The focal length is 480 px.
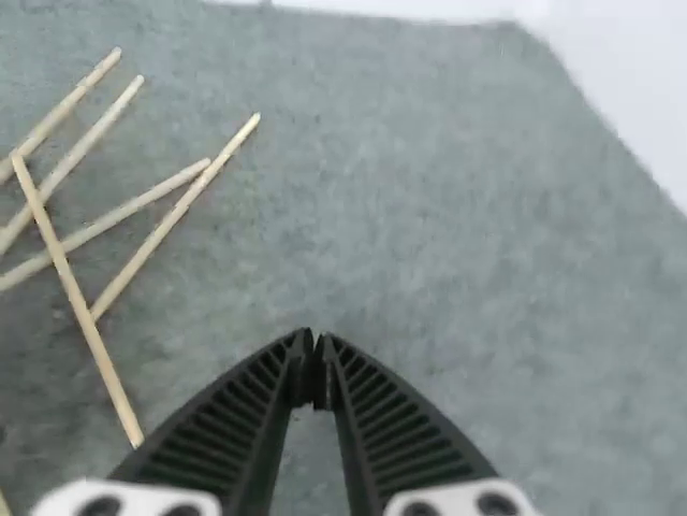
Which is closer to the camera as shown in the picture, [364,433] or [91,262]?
[364,433]

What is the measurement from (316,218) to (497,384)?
0.148 meters

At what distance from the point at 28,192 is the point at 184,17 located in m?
0.210

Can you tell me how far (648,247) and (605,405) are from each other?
0.486ft

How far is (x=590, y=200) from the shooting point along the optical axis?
1.257ft

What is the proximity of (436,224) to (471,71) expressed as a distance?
0.198 meters

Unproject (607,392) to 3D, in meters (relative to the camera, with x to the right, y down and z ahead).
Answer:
(0.151, 0.078, 0.286)

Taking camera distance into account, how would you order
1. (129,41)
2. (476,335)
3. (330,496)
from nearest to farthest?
(330,496), (476,335), (129,41)

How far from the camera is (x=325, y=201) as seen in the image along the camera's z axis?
32.1cm

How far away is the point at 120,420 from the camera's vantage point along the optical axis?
0.221m

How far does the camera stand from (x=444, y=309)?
294 millimetres

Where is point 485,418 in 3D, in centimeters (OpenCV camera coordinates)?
(7.2, 8.4, 26.0)

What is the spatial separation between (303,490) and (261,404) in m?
0.139

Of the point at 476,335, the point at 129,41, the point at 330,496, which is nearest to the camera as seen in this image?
the point at 330,496

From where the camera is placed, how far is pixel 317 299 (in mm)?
278

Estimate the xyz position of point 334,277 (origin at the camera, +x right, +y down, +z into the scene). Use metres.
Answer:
(-0.010, 0.010, 0.289)

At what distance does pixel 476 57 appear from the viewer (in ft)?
1.528

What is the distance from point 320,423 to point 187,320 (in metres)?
0.087

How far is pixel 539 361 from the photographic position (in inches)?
11.33

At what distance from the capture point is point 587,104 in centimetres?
46.4

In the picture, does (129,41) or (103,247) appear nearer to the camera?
(103,247)

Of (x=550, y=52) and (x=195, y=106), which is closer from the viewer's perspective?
(x=195, y=106)

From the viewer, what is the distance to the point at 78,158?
0.296 meters
